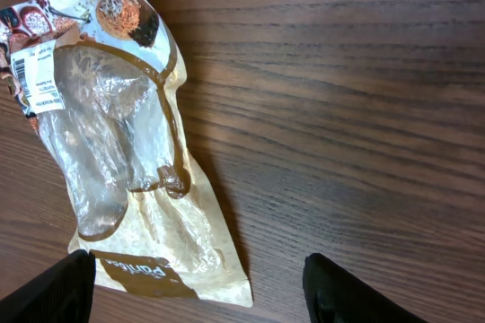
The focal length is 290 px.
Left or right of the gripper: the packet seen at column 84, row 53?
left

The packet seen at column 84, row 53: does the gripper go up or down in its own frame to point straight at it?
up

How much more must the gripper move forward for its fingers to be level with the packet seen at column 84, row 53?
about 3.4 inches

